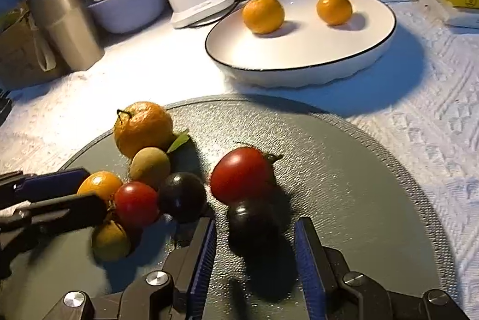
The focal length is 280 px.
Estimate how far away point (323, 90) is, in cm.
20.6
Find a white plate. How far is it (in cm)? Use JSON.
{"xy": [308, 51], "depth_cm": 23.9}
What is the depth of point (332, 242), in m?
0.13
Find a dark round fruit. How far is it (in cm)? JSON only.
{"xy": [182, 195], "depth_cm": 14.3}
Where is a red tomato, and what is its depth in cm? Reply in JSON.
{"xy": [136, 202], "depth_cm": 14.4}
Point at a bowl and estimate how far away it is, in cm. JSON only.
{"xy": [131, 3], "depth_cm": 36.9}
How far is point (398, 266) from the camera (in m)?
0.11
